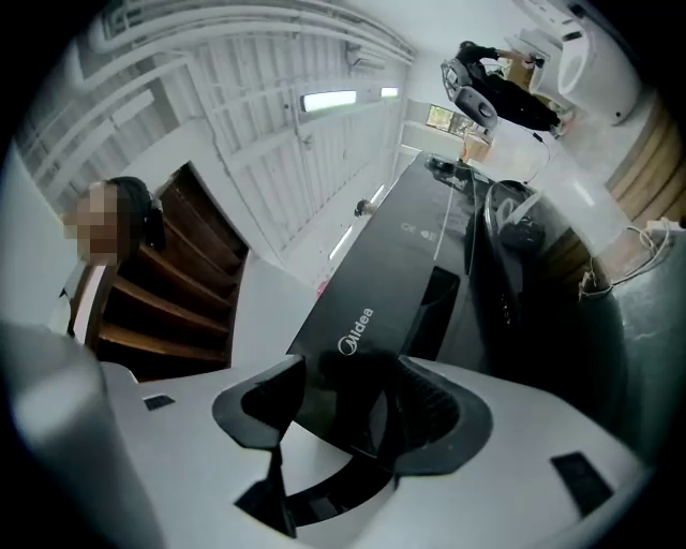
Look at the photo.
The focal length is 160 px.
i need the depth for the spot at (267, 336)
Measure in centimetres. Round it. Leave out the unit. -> 156
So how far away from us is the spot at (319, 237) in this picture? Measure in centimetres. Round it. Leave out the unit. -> 372
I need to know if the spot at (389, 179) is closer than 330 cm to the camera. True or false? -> false
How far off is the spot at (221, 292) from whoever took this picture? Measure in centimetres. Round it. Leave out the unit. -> 153
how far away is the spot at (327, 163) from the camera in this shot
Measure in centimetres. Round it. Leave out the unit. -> 269
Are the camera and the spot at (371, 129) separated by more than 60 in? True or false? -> true
